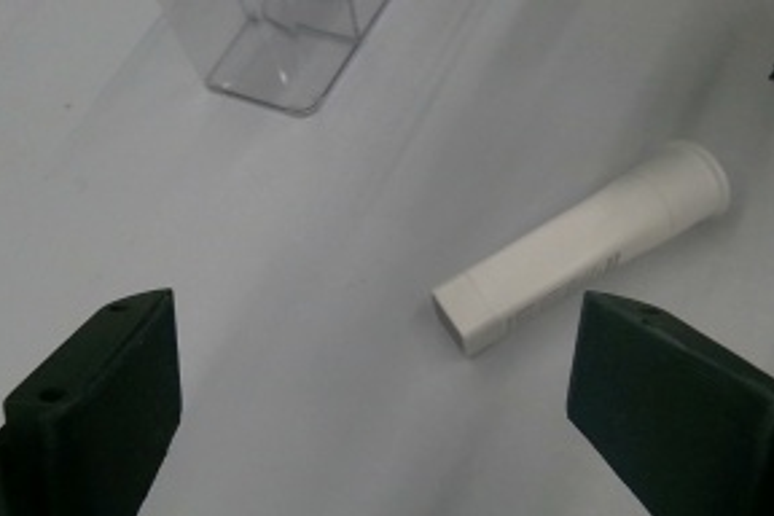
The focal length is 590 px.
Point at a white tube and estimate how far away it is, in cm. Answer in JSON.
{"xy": [667, 194], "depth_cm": 17.0}
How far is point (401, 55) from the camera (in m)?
0.244
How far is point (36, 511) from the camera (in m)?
0.073
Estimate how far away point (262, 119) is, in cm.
24.6
